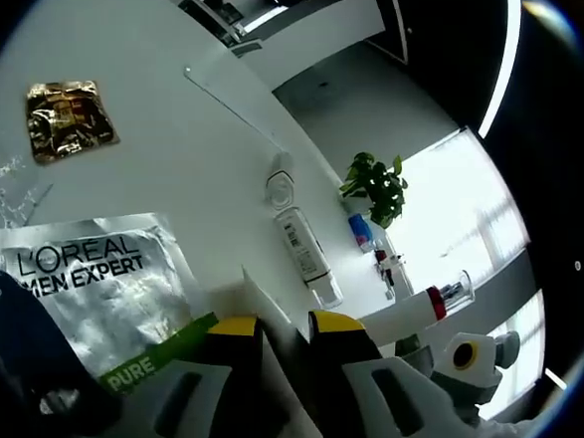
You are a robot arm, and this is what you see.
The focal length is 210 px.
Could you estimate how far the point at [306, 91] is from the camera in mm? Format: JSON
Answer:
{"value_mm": 3132}
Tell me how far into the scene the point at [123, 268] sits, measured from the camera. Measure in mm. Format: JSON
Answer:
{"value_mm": 71}
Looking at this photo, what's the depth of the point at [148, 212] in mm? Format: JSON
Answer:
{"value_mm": 100}
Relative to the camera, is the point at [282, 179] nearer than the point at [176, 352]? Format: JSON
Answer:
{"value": false}
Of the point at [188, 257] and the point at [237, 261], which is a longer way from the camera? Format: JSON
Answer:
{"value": "point at [237, 261]"}
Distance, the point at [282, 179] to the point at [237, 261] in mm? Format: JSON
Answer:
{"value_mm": 139}
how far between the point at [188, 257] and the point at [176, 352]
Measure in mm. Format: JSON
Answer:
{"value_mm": 57}
